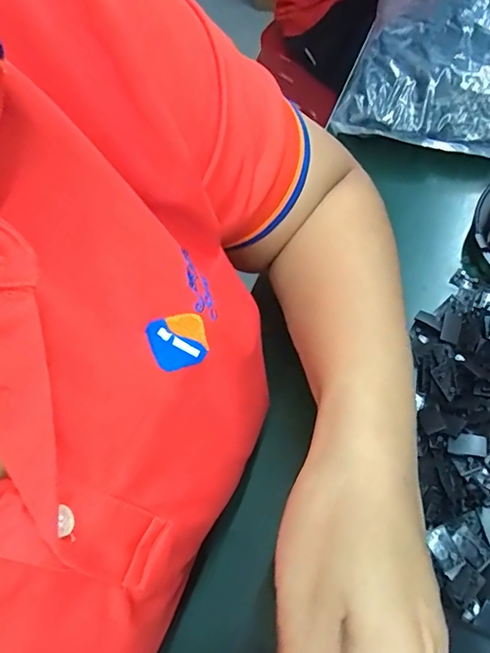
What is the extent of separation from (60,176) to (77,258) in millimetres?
28

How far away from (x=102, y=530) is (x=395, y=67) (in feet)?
1.46

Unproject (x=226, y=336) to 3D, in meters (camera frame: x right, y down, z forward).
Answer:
(-0.007, 0.006, 0.237)

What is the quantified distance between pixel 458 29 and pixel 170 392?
0.43m

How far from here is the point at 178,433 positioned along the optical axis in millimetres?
222

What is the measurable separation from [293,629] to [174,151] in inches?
6.96

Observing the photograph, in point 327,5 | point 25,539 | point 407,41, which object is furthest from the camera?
point 327,5

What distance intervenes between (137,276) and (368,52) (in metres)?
0.39

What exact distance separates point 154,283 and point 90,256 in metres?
0.03

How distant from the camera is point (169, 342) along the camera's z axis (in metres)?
0.22

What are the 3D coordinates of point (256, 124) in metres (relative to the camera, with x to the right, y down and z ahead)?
(0.007, -0.097, 0.242)

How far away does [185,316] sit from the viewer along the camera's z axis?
21.8 centimetres

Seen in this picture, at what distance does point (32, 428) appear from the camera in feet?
0.57

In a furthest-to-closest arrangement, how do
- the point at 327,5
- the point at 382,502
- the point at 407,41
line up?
1. the point at 327,5
2. the point at 407,41
3. the point at 382,502

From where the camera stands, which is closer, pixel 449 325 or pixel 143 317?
pixel 143 317

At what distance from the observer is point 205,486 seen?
23.3 cm

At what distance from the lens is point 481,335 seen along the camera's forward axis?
0.35 m

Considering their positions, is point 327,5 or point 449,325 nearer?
point 449,325

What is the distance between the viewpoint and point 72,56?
179 mm

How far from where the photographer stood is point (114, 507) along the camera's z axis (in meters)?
0.21

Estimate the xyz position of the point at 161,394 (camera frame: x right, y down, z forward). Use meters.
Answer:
(-0.034, 0.030, 0.217)

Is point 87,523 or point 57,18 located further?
point 87,523

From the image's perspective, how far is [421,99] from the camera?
1.438 ft
